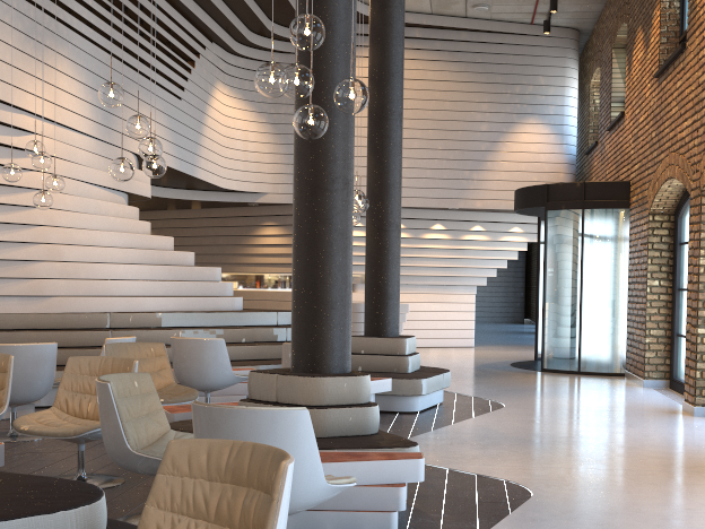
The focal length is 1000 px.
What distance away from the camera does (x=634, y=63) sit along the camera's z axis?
14.1 m

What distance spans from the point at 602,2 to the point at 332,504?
14.3m

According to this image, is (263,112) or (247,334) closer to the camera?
(247,334)

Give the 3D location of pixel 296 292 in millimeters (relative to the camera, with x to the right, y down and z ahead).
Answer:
(-341, 172, 6101)

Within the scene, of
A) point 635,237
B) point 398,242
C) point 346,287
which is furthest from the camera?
point 635,237

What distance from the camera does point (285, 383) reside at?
5905mm

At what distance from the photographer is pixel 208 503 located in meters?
3.05

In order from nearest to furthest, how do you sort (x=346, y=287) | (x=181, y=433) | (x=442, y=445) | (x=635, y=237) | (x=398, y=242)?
(x=181, y=433) → (x=346, y=287) → (x=442, y=445) → (x=398, y=242) → (x=635, y=237)

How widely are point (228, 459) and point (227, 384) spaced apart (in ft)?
19.6

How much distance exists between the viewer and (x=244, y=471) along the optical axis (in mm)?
3029

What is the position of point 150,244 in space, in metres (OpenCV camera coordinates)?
(-2.37, -0.23, 11.83)

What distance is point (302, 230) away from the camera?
6.07m

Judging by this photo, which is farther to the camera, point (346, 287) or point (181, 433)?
point (346, 287)

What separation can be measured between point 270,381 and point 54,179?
12.3 ft

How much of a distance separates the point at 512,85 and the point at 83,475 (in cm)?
1425

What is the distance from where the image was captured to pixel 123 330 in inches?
418

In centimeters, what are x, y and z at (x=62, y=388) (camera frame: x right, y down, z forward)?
(-186, 80, 640)

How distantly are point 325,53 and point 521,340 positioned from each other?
17796mm

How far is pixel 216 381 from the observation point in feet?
29.1

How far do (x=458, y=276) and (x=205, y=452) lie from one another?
1780cm

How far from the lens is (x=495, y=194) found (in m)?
18.7

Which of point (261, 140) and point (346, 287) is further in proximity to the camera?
point (261, 140)

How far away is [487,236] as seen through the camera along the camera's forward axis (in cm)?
1987
